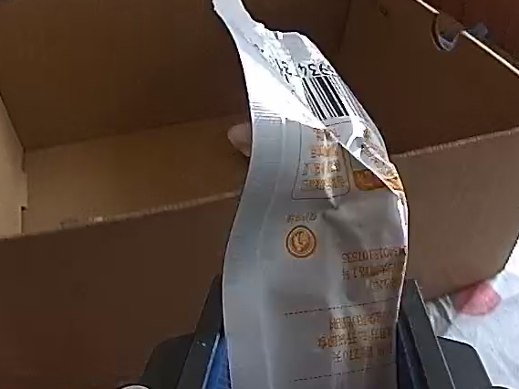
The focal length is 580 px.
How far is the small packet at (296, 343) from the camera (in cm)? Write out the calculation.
True span ≈ 2.9 cm
Edges: (229, 349), (394, 336)
Span in pixels = √((394 − 229)² + (349 − 336)²) = 166 px
Distance = focal length × true span / span in pixels = 580 × 2.9 / 166 = 10.1 cm
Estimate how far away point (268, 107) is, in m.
0.105
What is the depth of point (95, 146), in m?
0.368
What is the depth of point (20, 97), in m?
0.335
